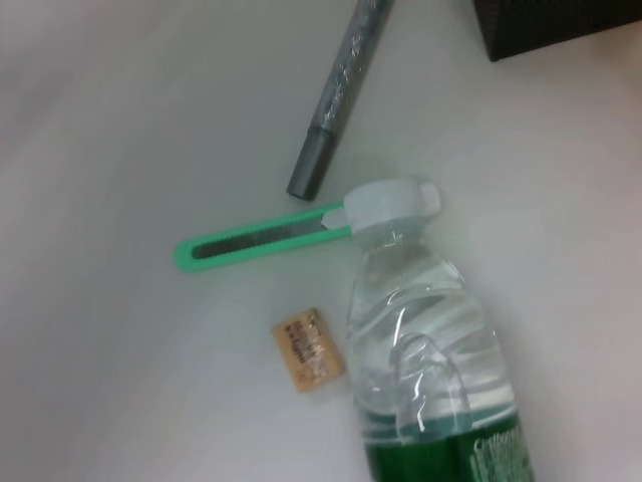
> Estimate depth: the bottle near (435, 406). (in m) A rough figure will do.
0.21 metres
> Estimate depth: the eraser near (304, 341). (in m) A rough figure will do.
0.27 metres
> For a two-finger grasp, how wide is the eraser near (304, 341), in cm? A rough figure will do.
2 centimetres
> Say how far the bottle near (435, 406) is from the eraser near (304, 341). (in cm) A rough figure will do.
7 centimetres
